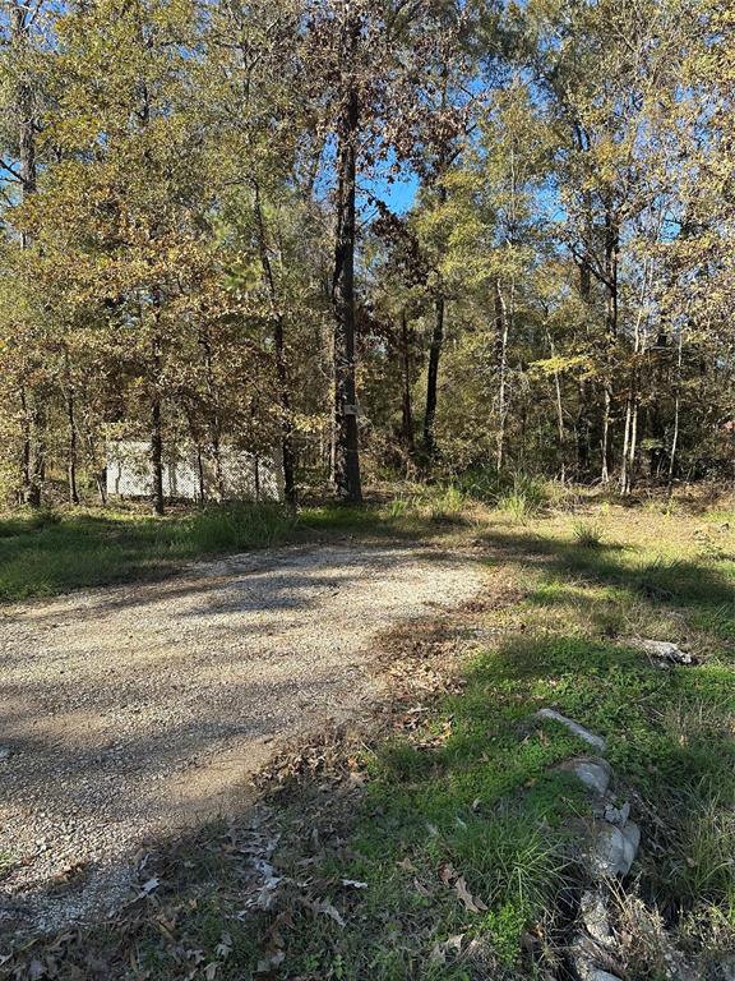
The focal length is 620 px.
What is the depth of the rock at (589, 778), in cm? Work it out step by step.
Edges: (575, 760), (607, 792)
Real size ≈ 16.1 cm
Size in the image = √((607 - 575)² + (792 - 760)²) = 45 px
Distance = focal length · real size / size in the image = 620 · 16.1 / 45 = 221.8 cm
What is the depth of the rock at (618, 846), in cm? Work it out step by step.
Edges: (614, 825), (614, 878)
Real size ≈ 16.5 cm
Size in the image = 878 - 825 = 53 px
Distance = focal length · real size / size in the image = 620 · 16.5 / 53 = 193.0 cm
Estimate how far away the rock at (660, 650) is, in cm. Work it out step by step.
Edges: (631, 644), (695, 657)
Real size ≈ 35.0 cm
Size in the image = √((695 - 631)² + (657 - 644)²) = 65 px
Distance = focal length · real size / size in the image = 620 · 35.0 / 65 = 333.8 cm
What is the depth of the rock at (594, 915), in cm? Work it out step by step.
Edges: (591, 890), (599, 944)
Real size ≈ 15.5 cm
Size in the image = √((599 - 591)² + (944 - 890)²) = 55 px
Distance = focal length · real size / size in the image = 620 · 15.5 / 55 = 174.7 cm
